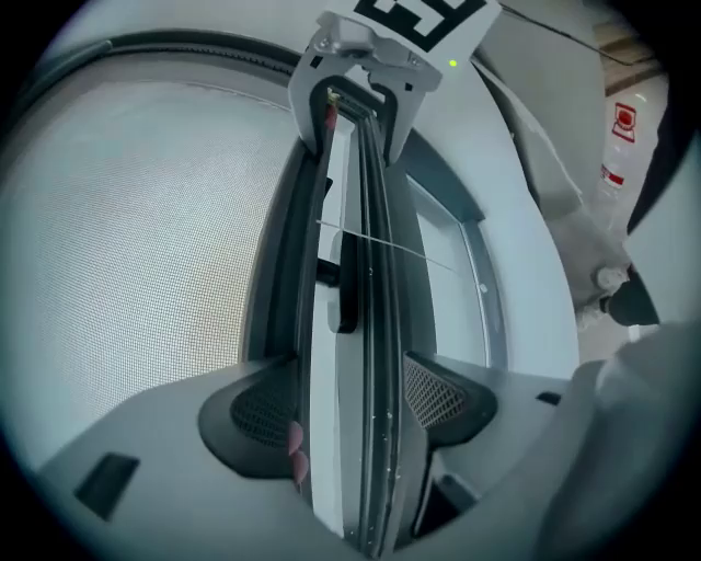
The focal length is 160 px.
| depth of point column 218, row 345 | 4.7 in |
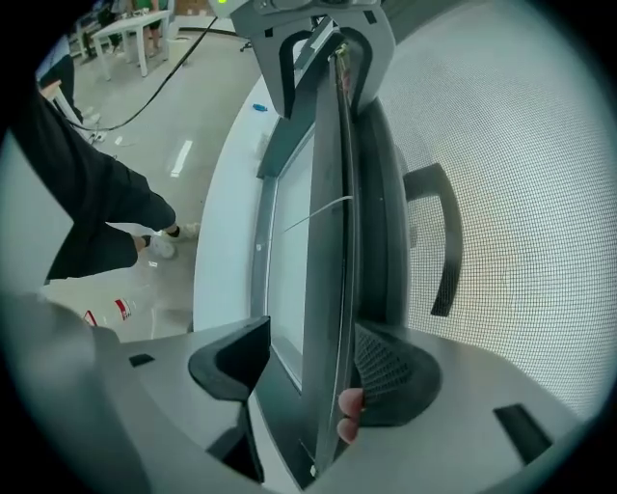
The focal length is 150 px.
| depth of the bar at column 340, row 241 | 4.4 in |
